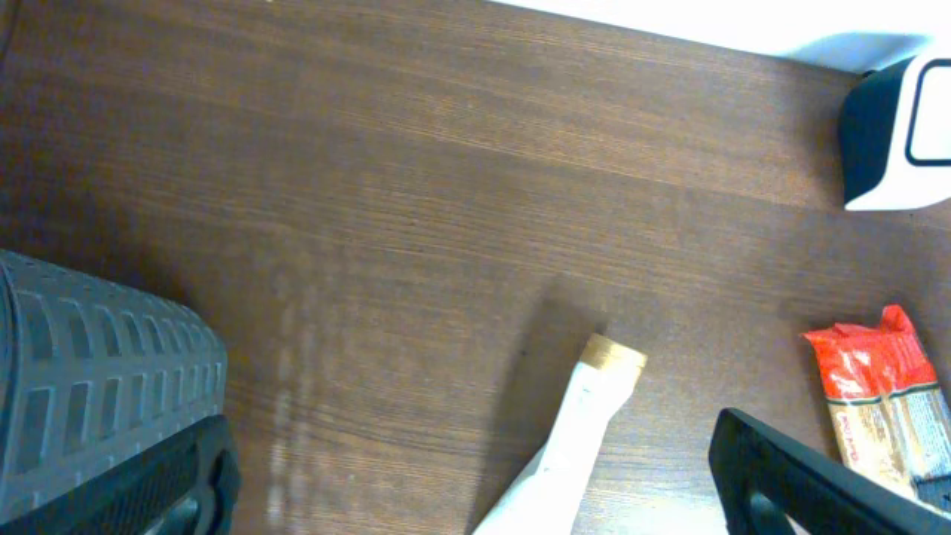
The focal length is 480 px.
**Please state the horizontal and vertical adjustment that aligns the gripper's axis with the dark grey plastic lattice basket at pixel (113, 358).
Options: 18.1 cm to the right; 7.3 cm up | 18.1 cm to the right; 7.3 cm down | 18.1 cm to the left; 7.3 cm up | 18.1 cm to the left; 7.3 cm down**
18.1 cm to the left; 7.3 cm down

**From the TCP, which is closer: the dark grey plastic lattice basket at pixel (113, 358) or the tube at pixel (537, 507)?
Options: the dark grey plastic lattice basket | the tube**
the dark grey plastic lattice basket

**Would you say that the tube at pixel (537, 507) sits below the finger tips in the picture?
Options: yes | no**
yes

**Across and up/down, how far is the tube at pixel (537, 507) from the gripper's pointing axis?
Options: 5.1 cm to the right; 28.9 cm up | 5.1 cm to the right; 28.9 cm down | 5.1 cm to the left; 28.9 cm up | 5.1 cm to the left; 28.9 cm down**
5.1 cm to the right; 28.9 cm down

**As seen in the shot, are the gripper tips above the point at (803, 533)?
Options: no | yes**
yes

